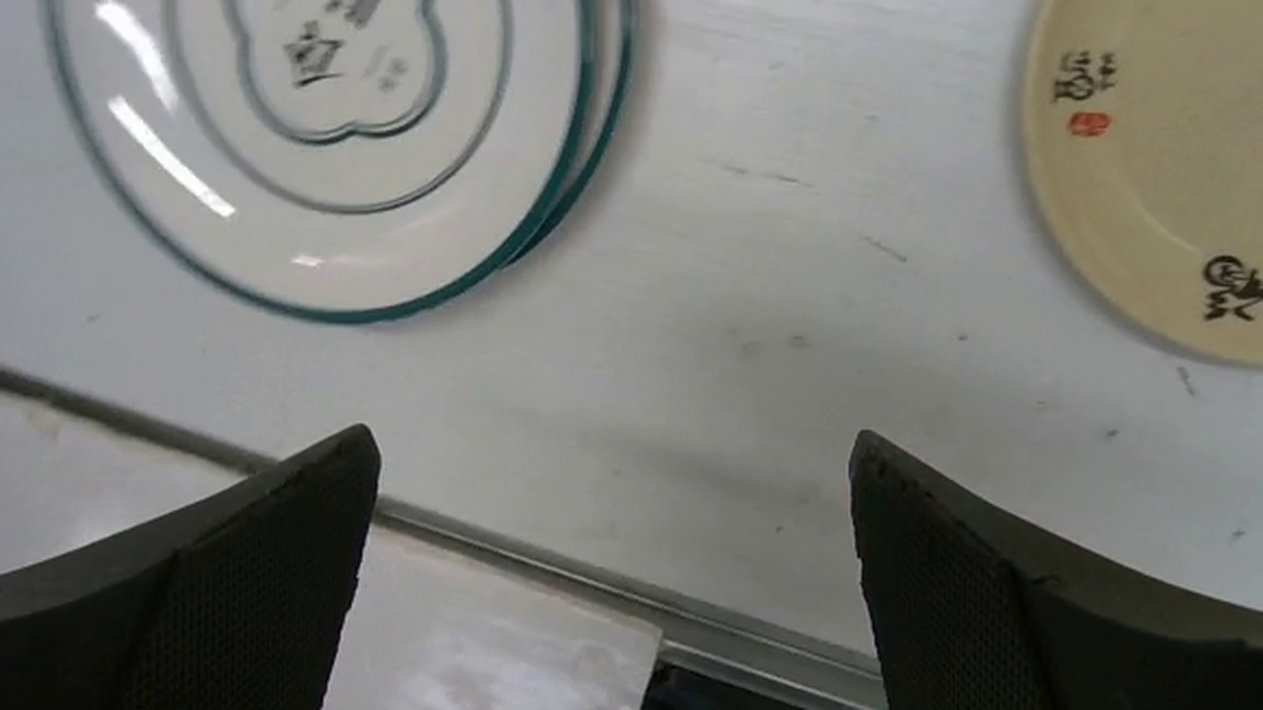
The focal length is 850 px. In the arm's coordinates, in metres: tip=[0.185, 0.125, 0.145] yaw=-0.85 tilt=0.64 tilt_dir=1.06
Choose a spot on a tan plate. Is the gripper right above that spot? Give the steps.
Tan plate: pixel (1183, 68)
Where the gripper would land: (728, 288)
Gap right in the picture: about 0.122 m
Gap up in the picture: about 0.069 m
Picture right, in the arm's axes = (cos(yaw), sin(yaw)) = (cos(-0.85), sin(-0.85)) = (0.660, -0.751)
Picture up, in the arm's axes = (-sin(yaw), cos(yaw)) = (0.751, 0.660)
Move = gap right * picture right + gap up * picture up = 0.122 * (0.660, -0.751) + 0.069 * (0.751, 0.660) = (0.132, -0.046) m
Target = tip + move = (0.185, 0.125) + (0.132, -0.046) = (0.317, 0.079) m
Length of the move = sqrt(0.132^2 + (-0.046)^2) = 0.140 m
Lined up (within 0.02 m)? 0.140 >= 0.02, so no
